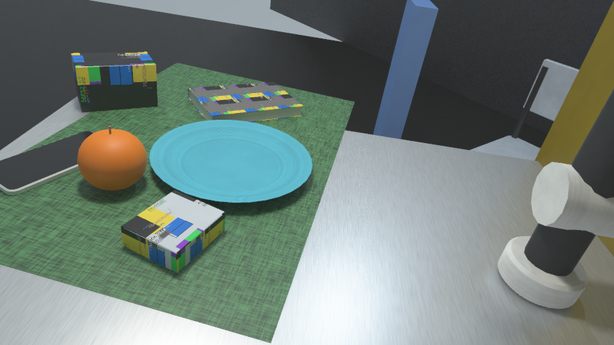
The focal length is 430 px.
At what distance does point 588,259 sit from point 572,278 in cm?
12.2

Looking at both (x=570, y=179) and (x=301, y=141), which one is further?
(x=301, y=141)

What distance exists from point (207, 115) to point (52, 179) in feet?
0.889

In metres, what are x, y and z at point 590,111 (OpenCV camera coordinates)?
(0.447, -0.097, 0.674)

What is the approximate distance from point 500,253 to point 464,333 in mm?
159

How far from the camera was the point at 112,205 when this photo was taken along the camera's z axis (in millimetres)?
518

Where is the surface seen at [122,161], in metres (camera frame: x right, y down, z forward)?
(-0.219, -0.013, 0.506)

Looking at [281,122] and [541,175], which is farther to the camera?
[281,122]

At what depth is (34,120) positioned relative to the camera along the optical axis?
2491 millimetres

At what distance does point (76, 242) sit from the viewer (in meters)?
0.459

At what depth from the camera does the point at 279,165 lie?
644 mm

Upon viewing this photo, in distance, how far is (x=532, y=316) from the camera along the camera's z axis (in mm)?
464

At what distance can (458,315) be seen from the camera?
0.450m

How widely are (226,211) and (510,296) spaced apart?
35.0 centimetres

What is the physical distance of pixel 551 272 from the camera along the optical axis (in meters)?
0.473

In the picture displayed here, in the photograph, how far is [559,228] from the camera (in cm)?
45.1

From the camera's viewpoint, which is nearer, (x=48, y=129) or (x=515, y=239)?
(x=515, y=239)
